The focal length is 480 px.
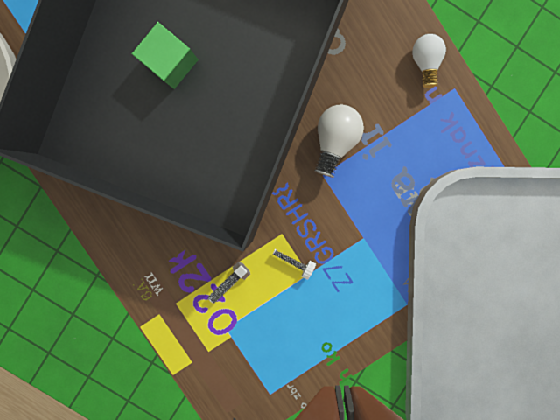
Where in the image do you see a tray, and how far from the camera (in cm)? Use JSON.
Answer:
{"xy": [544, 295], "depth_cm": 38.1}

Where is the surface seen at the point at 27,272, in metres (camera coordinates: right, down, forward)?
(-0.205, 0.051, 0.402)

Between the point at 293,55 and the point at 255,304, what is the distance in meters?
0.204

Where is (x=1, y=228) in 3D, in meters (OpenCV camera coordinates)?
(-0.225, 0.015, 0.401)

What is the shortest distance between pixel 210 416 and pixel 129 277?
13.3cm

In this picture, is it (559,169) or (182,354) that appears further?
(182,354)

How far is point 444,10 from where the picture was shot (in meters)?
0.378

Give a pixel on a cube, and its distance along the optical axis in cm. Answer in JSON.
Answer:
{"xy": [165, 55], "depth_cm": 35.6}

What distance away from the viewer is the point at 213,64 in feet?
1.262

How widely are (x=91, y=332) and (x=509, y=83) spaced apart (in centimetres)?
39.8

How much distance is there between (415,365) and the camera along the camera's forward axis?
1.220 feet

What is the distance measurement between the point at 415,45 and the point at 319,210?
0.490ft

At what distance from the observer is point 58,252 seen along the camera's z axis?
0.400m

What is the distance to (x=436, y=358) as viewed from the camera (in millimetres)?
387

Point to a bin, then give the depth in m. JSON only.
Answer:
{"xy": [156, 127], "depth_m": 0.389}

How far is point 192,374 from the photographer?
1.310ft

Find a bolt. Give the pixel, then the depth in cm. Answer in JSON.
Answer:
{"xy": [297, 264], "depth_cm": 38.2}

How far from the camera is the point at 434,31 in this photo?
37.9cm

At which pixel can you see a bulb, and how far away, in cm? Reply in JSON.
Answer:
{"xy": [337, 136], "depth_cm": 35.3}

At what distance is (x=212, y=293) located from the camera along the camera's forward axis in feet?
1.275
